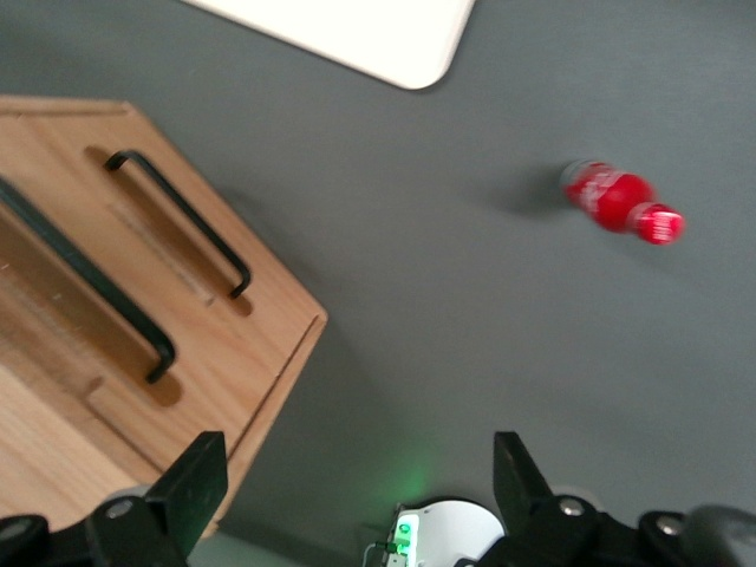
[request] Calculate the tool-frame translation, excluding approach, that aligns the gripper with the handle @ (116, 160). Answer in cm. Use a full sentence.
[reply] The in-plane displacement from the gripper axis to the handle @ (116, 160) amounts to 23.4 centimeters left and 13.2 centimeters up.
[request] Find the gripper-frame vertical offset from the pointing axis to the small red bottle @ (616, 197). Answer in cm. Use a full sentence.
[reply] The up/down move of the end effector in its own frame that lines it up with the small red bottle @ (616, 197) is 9.6 centimeters up.
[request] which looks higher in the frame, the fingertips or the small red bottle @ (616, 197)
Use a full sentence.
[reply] In the frame, the small red bottle @ (616, 197) appears higher than the fingertips.
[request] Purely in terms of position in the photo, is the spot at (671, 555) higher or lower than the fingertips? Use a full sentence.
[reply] The spot at (671, 555) is lower in the photo.
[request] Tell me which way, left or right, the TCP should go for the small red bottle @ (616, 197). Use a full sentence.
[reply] In this image, the small red bottle @ (616, 197) sits on the gripper's right.
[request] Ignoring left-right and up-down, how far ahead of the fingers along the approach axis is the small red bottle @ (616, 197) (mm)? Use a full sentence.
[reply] For the fingertips to be even with the small red bottle @ (616, 197), the arm must advance 235 millimeters.
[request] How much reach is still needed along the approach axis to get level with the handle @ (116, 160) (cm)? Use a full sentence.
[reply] Along the tool axis, the handle @ (116, 160) sits beyond the tool tip by 27.1 centimeters.
